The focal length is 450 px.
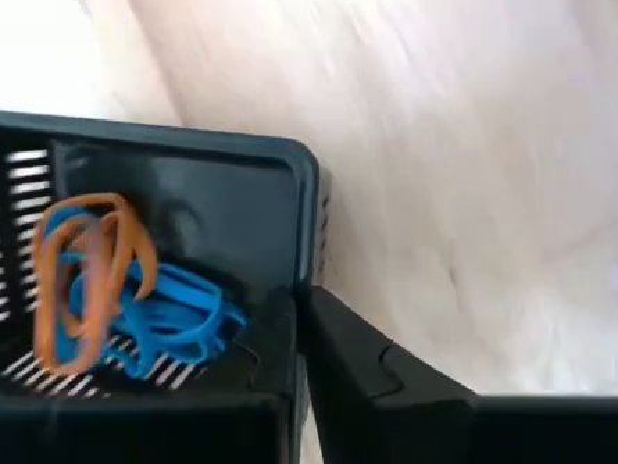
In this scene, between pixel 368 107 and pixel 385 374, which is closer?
pixel 385 374

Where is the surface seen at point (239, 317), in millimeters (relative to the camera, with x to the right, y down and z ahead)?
(-26, 32, 167)

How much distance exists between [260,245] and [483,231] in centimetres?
7.6

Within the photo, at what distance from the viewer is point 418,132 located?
147 mm

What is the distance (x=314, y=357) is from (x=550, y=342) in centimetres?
9.4

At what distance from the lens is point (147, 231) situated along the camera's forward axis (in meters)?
0.181

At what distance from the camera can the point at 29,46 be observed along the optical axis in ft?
0.630

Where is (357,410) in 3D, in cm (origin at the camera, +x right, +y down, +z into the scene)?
(0.7, 2.5, 6.5)

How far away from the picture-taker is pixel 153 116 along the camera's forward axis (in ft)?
0.582

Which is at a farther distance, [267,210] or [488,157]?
[267,210]

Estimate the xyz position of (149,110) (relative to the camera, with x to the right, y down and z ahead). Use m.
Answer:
(-0.065, -0.050, 0.178)

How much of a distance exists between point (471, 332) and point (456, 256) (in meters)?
0.026

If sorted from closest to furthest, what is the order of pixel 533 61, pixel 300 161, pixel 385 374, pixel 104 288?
pixel 385 374 → pixel 300 161 → pixel 533 61 → pixel 104 288

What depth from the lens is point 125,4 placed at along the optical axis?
0.173 m

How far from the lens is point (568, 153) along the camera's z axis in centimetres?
13.6

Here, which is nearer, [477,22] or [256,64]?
[477,22]

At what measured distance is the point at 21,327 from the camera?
0.180 metres

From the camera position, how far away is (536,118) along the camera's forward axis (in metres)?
0.137

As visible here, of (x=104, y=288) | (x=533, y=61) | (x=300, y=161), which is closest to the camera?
(x=300, y=161)

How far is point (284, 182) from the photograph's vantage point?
0.161 meters

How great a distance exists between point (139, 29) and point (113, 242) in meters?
0.086

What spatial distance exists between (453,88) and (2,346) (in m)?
0.198

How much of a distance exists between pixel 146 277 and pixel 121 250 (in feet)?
0.044
